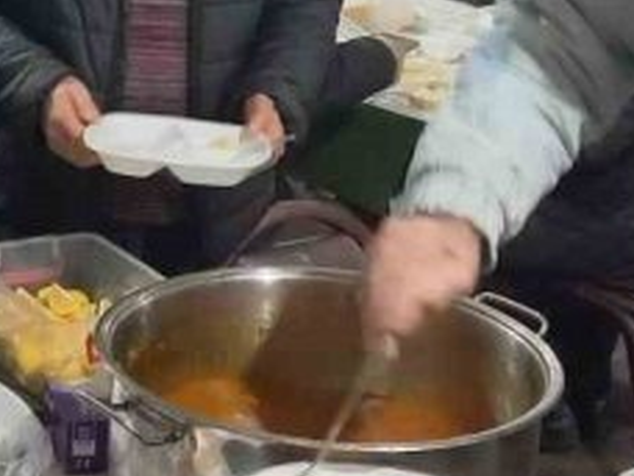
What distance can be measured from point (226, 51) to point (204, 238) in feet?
0.89

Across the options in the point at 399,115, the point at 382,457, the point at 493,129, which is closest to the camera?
the point at 382,457

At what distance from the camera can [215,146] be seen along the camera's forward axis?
2.39 meters

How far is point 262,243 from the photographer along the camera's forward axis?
2.68m

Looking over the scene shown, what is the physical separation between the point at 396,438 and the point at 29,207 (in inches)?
40.7

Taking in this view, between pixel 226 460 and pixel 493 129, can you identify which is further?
pixel 493 129

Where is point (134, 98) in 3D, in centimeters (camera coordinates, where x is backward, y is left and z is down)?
(-256, 26, -20)

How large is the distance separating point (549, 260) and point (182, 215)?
1.13 m

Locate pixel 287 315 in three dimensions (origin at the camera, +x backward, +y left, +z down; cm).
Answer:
(-177, 3, 7)

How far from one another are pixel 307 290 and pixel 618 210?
183cm

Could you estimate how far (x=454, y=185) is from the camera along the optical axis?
1716 millimetres

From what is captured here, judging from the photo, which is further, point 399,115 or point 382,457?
point 399,115

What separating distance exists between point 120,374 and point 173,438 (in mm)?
69

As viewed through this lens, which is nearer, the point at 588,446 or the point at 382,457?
the point at 382,457

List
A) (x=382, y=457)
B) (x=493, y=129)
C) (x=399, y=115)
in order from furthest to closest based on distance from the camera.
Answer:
1. (x=399, y=115)
2. (x=493, y=129)
3. (x=382, y=457)

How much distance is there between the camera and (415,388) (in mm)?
1763

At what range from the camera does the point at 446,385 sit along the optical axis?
1750 mm

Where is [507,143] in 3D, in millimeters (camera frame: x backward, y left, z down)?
(-1777, -177, -91)

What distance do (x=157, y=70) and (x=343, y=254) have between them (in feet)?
1.60

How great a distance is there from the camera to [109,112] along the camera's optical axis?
2542mm

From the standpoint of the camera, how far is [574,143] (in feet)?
6.06

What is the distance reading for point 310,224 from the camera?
2.83m

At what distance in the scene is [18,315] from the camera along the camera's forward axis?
6.65 feet
